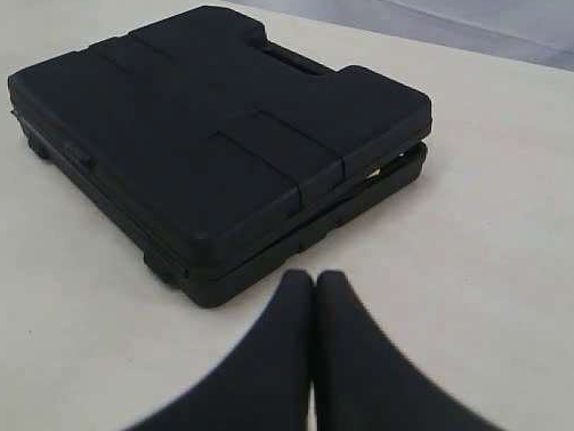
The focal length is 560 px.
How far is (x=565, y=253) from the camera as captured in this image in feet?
1.259

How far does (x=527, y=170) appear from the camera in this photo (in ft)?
1.496

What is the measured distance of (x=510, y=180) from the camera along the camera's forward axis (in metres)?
0.446

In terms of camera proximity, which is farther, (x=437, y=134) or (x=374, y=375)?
(x=437, y=134)

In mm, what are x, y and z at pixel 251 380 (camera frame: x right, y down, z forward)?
(-5, 21, 76)

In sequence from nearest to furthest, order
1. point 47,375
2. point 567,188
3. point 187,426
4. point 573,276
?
point 187,426
point 47,375
point 573,276
point 567,188

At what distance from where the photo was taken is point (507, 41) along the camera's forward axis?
3.233 feet

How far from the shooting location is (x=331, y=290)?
0.106 meters

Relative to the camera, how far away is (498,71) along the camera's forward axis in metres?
0.599

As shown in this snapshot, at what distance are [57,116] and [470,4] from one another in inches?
31.88

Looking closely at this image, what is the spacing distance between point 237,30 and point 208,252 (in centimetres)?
27.6

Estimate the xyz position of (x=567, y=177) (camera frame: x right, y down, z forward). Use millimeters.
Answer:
(225, -30, 450)

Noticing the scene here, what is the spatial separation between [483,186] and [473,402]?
0.192m

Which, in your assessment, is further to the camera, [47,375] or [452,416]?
[47,375]

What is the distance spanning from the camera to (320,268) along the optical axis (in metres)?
0.369

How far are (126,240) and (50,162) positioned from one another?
12.0cm

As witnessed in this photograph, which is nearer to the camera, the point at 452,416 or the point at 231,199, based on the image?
the point at 452,416

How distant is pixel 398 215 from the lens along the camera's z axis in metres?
0.411

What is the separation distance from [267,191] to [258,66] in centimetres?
16.2

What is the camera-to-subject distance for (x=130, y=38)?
492 mm

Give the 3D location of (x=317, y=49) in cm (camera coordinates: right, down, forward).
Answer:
(3.5, -19.1, 63.5)

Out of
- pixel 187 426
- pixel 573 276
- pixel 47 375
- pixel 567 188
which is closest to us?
pixel 187 426

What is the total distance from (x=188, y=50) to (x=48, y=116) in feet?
0.432
